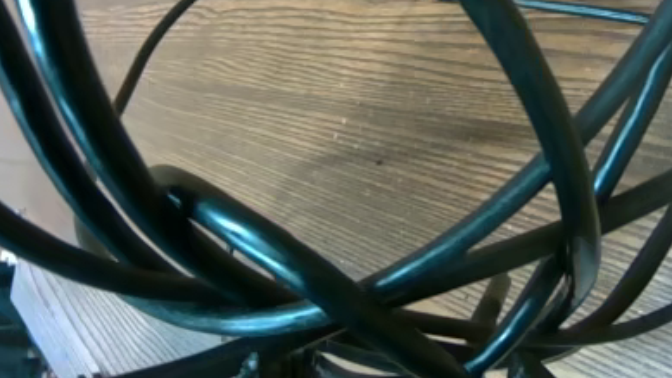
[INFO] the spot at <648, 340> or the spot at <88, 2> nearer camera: the spot at <648, 340>
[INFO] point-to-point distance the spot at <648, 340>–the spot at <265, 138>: 28 centimetres
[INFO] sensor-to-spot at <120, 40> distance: 66 centimetres
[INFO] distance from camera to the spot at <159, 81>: 55 centimetres
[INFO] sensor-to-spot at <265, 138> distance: 39 centimetres
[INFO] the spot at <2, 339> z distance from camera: 320 centimetres
